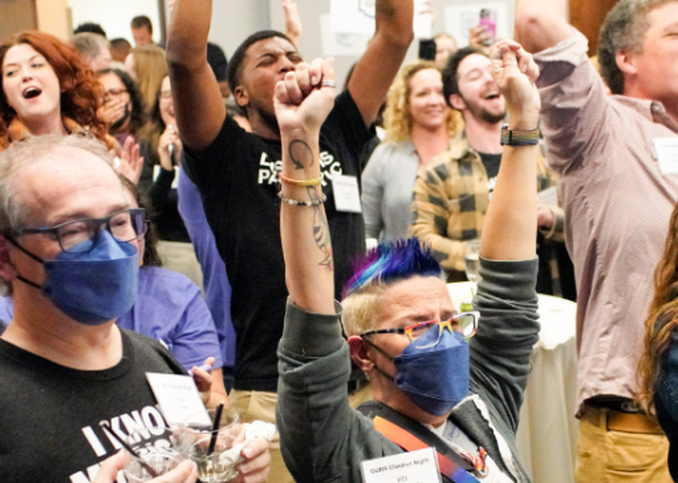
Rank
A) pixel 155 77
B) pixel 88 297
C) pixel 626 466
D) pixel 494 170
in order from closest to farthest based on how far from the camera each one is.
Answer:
1. pixel 88 297
2. pixel 626 466
3. pixel 494 170
4. pixel 155 77

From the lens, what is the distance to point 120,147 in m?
3.63

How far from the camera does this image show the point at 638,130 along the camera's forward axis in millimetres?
2531

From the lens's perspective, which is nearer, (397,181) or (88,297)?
(88,297)

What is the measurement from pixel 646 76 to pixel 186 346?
123 centimetres

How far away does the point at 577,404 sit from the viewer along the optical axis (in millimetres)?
2551

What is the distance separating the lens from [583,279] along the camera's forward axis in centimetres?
255

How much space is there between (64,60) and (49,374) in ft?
6.48

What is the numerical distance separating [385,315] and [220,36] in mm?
7531

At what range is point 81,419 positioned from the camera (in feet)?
4.80

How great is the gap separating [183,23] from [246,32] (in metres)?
6.63

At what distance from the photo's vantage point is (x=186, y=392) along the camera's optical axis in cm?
163

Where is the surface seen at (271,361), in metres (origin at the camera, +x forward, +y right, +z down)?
(2.94, -0.17, 0.31)

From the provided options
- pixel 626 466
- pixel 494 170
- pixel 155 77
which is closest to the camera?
pixel 626 466

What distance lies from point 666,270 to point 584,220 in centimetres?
60

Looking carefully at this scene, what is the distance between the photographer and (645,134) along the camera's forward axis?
2.54 metres

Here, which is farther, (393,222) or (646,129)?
(393,222)

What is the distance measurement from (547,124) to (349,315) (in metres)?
0.87

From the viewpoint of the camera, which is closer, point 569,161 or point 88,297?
point 88,297

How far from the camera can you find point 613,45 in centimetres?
276

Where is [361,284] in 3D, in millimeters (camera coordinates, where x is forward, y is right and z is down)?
(1852, 37, 70)

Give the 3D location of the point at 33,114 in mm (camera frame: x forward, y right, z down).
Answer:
(3202, -840, -347)

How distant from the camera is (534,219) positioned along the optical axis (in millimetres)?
2007
